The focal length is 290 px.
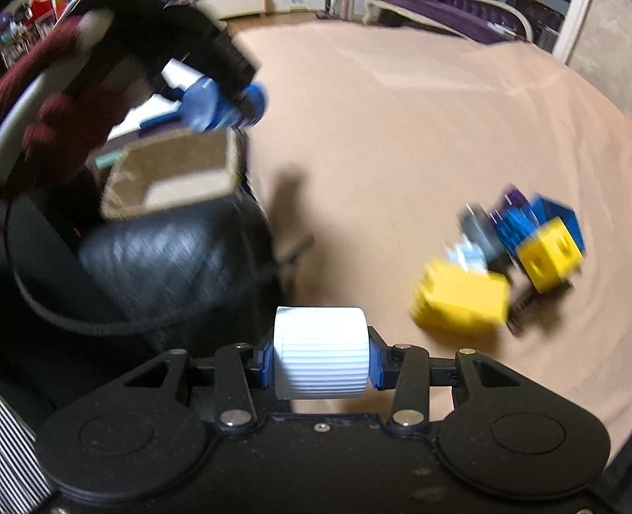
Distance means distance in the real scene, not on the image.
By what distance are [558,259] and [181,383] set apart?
0.809 ft

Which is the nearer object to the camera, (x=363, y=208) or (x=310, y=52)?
(x=363, y=208)

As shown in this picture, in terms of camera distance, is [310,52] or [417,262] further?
[310,52]

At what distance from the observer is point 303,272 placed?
283 mm

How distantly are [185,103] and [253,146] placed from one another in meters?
0.195

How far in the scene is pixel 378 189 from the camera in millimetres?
310

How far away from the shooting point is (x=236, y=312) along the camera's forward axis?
0.866 feet

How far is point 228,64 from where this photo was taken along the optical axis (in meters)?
0.165

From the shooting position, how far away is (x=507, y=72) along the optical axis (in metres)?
0.501

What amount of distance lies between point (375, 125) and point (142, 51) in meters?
0.308

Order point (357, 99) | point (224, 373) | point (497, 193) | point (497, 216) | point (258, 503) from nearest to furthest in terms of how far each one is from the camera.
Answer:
point (258, 503) → point (224, 373) → point (497, 216) → point (497, 193) → point (357, 99)

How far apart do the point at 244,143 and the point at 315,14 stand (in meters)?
2.668

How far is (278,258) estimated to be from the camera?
0.299 meters

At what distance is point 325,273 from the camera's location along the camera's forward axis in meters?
0.278

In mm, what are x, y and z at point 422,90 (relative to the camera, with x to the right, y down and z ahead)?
(169, -295, 426)

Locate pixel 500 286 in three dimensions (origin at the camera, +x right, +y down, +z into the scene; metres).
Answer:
(0.132, 0.018, 0.193)

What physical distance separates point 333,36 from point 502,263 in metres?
0.743

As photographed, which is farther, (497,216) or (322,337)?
(497,216)

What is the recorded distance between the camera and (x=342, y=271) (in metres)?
0.276

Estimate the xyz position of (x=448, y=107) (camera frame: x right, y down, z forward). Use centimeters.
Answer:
(20.1, -24.9, 39.7)

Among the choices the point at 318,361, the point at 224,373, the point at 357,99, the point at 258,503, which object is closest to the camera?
the point at 258,503

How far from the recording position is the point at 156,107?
22.75 inches

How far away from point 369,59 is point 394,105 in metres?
0.235
